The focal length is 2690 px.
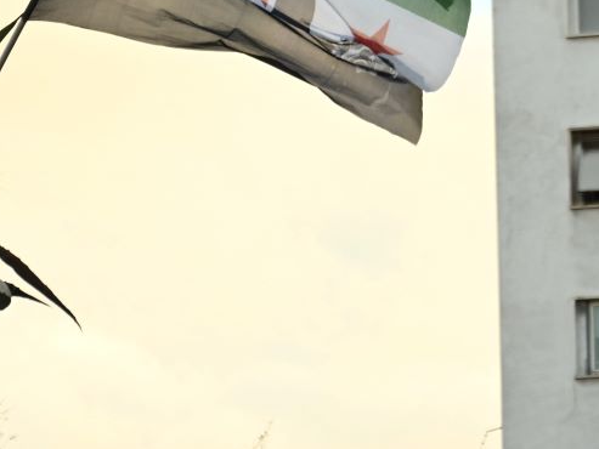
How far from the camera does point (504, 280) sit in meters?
45.6

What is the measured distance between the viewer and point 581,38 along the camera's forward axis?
45.5m

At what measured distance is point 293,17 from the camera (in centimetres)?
1328

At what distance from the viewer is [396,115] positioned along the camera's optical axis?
1394 centimetres

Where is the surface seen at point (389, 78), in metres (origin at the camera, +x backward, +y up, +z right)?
(-14.00, 0.76, 0.46)

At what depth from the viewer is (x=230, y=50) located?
512 inches

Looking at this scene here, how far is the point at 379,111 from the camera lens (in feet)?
45.5

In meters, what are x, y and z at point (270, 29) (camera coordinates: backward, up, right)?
(-13.18, 0.95, -0.14)

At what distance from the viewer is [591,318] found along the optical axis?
4509cm

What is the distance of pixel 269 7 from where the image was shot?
516 inches

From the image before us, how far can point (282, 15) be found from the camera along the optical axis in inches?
520
